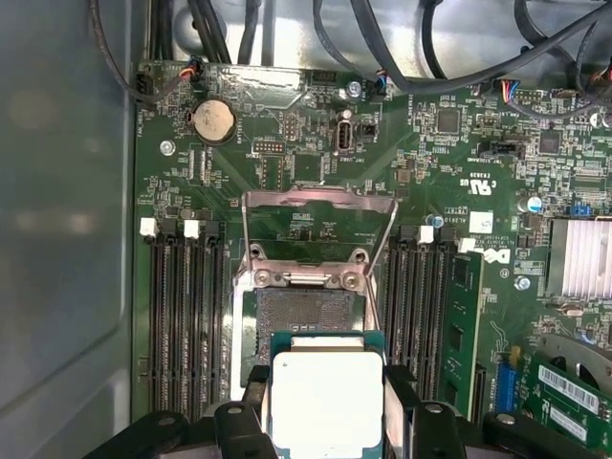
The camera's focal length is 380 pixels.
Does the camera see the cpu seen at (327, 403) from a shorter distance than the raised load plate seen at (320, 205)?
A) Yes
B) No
A) Yes
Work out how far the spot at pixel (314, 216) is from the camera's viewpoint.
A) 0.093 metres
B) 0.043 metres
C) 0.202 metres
C) 0.202 metres
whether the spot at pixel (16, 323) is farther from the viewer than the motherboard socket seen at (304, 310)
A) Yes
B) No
B) No
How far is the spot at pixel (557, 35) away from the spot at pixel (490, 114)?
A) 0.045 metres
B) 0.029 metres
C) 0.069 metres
A) 0.045 metres
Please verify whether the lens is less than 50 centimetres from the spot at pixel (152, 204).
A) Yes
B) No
A) Yes
